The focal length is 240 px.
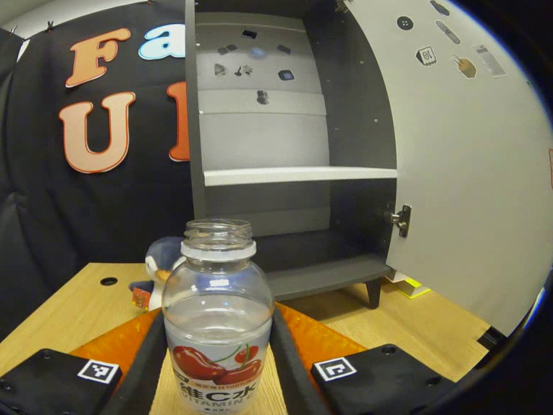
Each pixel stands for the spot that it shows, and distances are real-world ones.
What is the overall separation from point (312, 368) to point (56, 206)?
3.141 feet

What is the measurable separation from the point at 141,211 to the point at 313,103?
668 mm

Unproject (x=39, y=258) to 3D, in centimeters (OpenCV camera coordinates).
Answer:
(-88.0, 24.5, 51.0)

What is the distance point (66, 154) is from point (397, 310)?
44.75 inches

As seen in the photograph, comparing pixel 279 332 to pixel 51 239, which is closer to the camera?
pixel 279 332

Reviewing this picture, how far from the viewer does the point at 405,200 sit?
373mm

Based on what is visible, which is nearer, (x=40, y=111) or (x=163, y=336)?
(x=163, y=336)

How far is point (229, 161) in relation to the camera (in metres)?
0.550

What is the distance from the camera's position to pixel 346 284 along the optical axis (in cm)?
37.6

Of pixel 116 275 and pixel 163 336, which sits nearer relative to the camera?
pixel 163 336

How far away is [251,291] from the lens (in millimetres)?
114

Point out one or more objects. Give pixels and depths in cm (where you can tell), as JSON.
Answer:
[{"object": "small stuffed toy", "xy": [161, 259], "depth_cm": 32.5}, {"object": "grey cabinet", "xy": [289, 122], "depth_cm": 58.2}, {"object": "wooden table", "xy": [79, 310], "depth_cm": 34.2}, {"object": "clear bottle", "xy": [217, 281]}]

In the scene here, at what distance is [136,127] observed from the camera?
24.31 inches

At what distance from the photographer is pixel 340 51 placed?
0.452 m

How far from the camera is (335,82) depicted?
1.712 ft

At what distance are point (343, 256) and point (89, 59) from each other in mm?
1145

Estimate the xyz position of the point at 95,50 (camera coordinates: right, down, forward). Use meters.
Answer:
(-0.658, -0.740, 0.494)

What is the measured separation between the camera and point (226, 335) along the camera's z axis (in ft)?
0.320
